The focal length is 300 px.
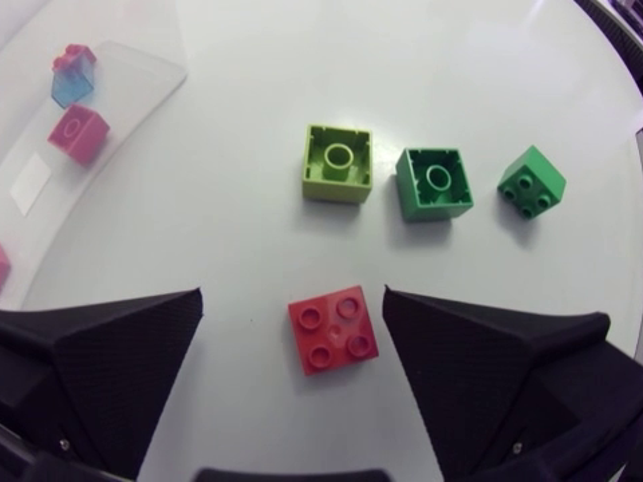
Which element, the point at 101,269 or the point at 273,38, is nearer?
the point at 101,269

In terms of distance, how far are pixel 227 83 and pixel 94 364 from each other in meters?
0.180

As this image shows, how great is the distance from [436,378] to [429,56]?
8.54 inches

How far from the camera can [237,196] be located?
0.497 feet

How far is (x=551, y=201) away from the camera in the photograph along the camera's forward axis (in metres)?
0.135

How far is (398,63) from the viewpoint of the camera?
184 millimetres

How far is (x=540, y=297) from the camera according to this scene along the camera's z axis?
148 millimetres

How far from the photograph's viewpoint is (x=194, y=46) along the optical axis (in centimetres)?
17.9

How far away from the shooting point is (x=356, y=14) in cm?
19.8

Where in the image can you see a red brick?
(335, 331)

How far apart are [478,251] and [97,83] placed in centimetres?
22.2

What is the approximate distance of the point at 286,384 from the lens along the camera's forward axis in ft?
0.427

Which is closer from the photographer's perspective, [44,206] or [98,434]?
[98,434]

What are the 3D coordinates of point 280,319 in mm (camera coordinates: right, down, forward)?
(-19, 37, 138)

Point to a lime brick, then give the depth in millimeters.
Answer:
(339,164), 146 millimeters

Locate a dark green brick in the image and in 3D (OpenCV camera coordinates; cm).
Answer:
[436,184], at (6.0, -2.8, 14.7)

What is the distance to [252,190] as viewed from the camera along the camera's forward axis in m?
0.153

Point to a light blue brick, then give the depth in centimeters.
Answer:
[74,85], 9.4 centimeters

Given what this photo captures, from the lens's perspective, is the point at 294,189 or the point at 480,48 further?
the point at 480,48

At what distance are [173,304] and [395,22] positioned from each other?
25.5 cm

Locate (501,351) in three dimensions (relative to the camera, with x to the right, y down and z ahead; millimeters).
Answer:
(33, 21, 46)
